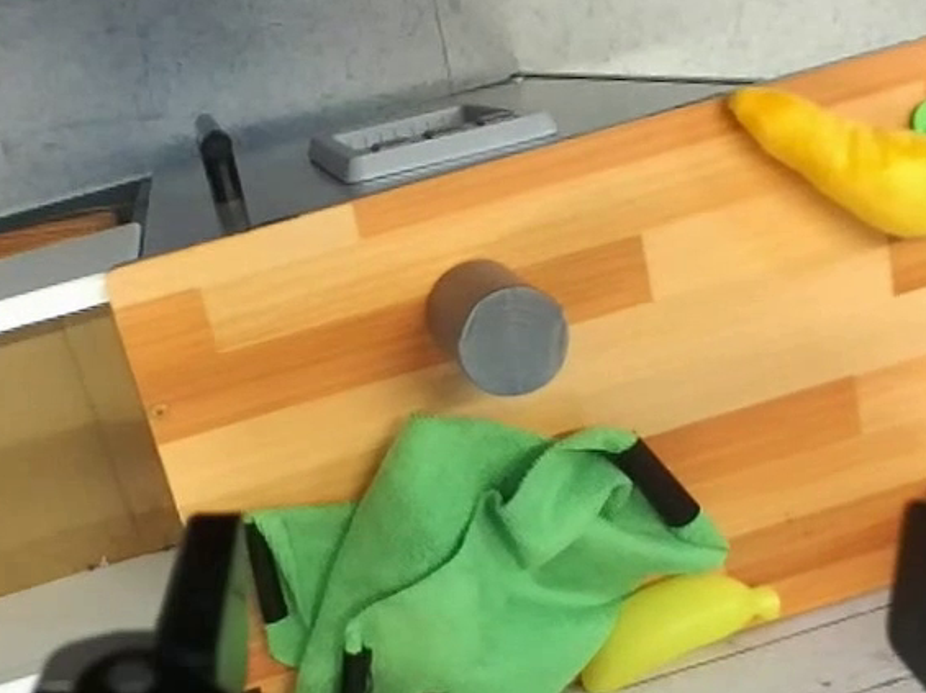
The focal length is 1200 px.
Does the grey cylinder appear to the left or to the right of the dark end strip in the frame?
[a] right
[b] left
b
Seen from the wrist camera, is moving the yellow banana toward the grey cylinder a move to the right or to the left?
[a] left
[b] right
a
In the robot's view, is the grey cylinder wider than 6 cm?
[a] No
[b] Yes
a
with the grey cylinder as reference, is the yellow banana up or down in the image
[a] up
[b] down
b
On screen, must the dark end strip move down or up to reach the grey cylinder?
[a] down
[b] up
b
